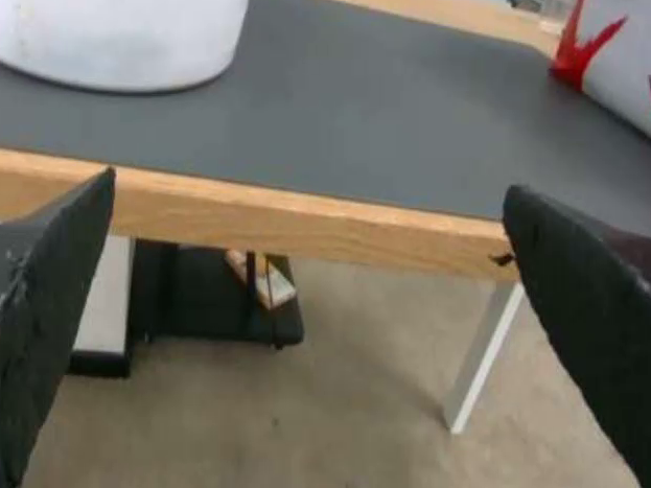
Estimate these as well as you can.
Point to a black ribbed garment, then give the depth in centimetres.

I can't spot any black ribbed garment.

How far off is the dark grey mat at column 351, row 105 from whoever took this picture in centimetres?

From where the picture was taken, the dark grey mat at column 351, row 105 is about 39 cm away.

